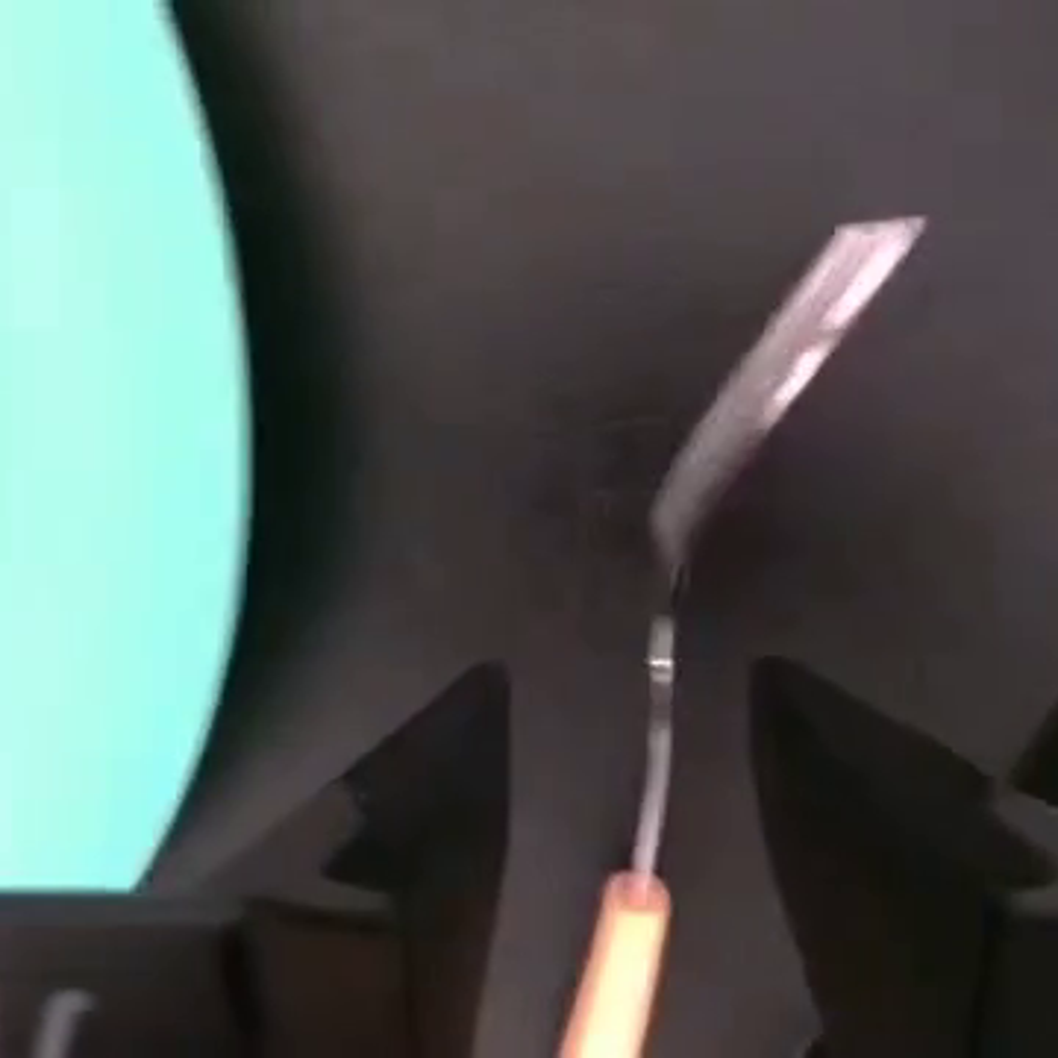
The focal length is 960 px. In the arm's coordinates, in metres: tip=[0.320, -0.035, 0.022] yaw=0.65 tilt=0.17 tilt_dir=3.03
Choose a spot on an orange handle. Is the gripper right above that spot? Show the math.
Orange handle: at (618, 988)
Going straight down, the gripper lands at: (632, 604)
Error right in the picture ≈ 0.000 m
Error up in the picture ≈ -0.061 m
Picture right, in the arm's axes = (cos(yaw), sin(yaw)) = (cos(0.65), sin(0.65)) = (0.796, 0.605)
Picture up, in the arm's axes = (-sin(yaw), cos(yaw)) = (-0.605, 0.796)
Move = error right × picture right + error up × picture up = 0.000 × (0.796, 0.605) + (-0.061) × (-0.605, 0.796) = (0.037, -0.049) m
New position = tip + move = (0.320, -0.035) + (0.037, -0.049) = (0.357, -0.084) m
Distance to move = √(0.037² + (-0.049)²) = 0.061 m
Lined up (within 0.02 m)? 0.061 ≥ 0.02, so no
